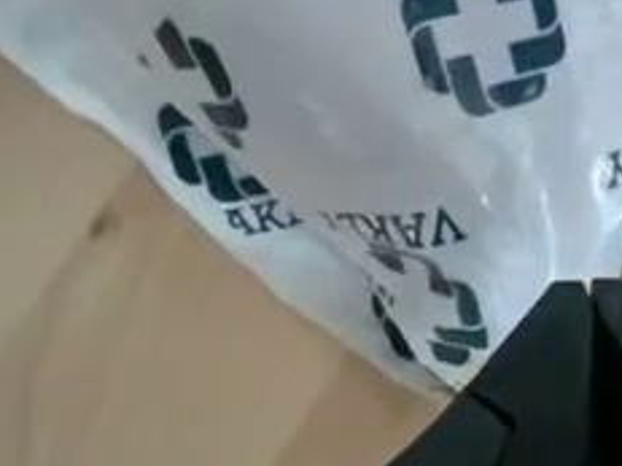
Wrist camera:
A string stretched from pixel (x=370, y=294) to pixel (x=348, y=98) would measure 1.6 inches.
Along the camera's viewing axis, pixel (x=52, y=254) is 5.9 inches out.
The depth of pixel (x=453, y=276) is 4.9 inches.
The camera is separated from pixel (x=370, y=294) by 5.8 inches.
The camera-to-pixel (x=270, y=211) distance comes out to 5.8 inches.
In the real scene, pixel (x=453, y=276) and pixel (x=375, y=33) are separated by 1.4 inches, point to point.
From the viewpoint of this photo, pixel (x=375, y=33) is 4.6 inches away.
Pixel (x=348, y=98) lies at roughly 4.7 inches from the camera.
